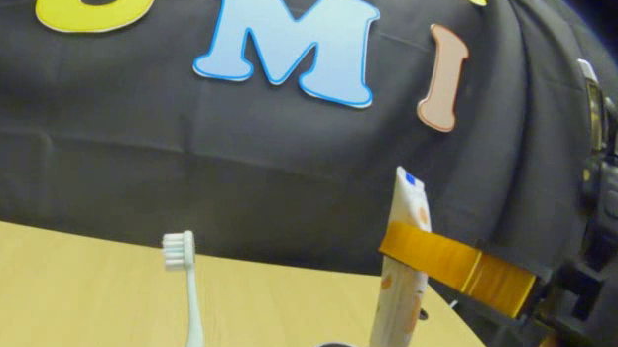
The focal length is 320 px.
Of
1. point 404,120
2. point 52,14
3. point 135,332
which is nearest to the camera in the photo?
point 135,332

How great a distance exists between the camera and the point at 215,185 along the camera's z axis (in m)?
0.757

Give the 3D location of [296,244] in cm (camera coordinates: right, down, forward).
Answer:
(-3.3, 22.6, 88.5)

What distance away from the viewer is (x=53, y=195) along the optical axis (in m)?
0.606

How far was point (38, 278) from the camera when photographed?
35.5 cm

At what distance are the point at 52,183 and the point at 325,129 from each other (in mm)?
719

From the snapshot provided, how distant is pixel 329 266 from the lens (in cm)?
95.2

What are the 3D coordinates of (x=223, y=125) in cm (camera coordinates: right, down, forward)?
(-19.5, -13.3, 73.3)

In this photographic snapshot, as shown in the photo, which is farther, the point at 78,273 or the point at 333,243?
the point at 333,243

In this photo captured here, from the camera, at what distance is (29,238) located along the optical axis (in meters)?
0.454

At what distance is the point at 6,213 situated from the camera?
55.4 cm

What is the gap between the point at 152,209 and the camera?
0.713 m

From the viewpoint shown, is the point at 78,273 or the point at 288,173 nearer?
the point at 78,273

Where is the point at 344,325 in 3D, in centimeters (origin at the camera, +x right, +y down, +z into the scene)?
(9.2, 32.9, 56.8)

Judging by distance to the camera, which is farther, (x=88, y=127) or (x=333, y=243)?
(x=333, y=243)

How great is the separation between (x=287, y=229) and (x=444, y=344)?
54.2cm

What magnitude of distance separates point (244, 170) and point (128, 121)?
0.312 metres

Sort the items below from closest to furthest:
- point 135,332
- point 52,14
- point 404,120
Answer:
point 135,332 < point 52,14 < point 404,120

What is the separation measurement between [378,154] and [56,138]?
0.850 meters

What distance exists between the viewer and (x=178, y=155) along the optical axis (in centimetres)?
71.0

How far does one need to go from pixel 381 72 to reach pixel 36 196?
0.998 metres

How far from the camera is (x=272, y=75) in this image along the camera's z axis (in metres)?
0.743

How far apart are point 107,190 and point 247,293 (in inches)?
17.71
